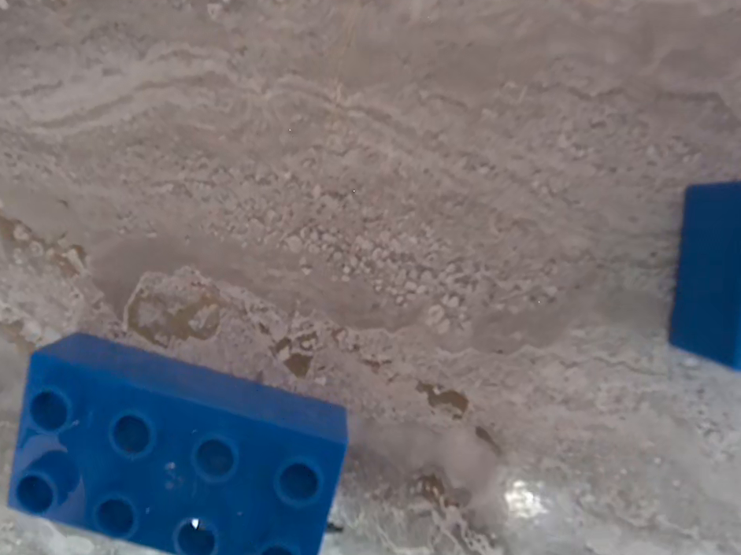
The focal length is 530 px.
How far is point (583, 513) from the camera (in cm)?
12.0
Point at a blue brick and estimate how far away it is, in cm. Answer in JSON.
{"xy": [175, 457], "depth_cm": 10.2}
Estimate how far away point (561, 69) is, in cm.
10.7
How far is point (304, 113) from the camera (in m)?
0.111
